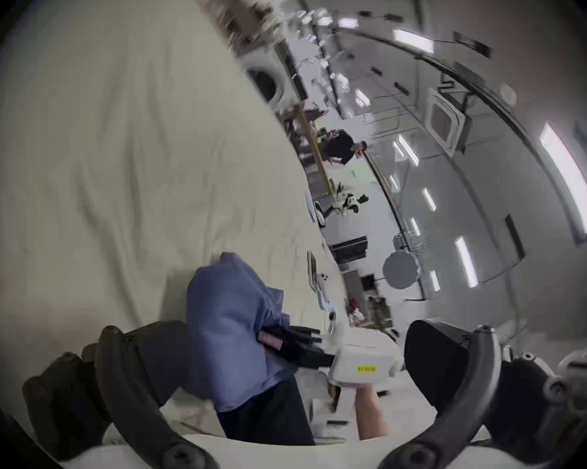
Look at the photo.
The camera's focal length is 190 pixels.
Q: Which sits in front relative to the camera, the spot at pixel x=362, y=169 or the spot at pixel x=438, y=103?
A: The spot at pixel x=438, y=103.
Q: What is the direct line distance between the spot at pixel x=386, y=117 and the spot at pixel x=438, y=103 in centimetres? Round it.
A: 425 centimeters.
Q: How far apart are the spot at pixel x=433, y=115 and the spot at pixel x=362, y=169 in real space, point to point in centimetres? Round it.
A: 300 centimeters.
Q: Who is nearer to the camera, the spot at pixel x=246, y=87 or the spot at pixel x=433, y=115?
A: The spot at pixel x=246, y=87.
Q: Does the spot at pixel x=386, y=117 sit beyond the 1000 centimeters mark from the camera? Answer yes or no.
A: No.
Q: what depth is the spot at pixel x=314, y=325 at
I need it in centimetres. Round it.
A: 62 centimeters.
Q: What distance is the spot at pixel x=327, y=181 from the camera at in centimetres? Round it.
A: 237 centimeters.
